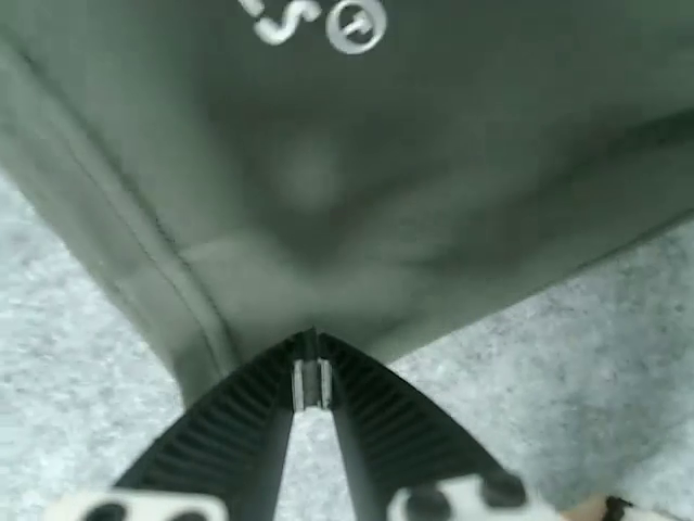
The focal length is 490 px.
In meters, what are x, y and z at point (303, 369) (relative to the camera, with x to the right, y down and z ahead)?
(-0.010, 0.026, 0.120)

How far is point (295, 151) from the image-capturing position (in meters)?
0.131

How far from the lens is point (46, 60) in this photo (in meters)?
0.115

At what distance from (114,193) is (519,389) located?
0.152m

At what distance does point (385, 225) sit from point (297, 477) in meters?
0.115

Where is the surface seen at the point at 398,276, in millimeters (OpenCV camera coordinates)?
(16, 4, 146)

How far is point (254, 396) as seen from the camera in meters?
0.104

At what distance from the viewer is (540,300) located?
164mm

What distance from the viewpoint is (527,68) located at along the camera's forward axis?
12.6 cm

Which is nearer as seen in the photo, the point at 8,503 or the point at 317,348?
the point at 317,348

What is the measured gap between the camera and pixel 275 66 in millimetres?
120

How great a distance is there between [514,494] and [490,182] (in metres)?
0.091

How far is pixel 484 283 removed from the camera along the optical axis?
0.158 meters

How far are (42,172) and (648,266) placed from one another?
183 mm

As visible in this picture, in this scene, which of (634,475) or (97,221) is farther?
(634,475)

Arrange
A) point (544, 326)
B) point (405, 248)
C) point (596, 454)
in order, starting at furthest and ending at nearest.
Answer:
point (596, 454)
point (544, 326)
point (405, 248)

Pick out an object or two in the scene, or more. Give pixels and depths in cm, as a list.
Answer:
- registered-mark symbol (355,24): 11.7 cm

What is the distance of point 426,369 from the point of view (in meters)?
0.174
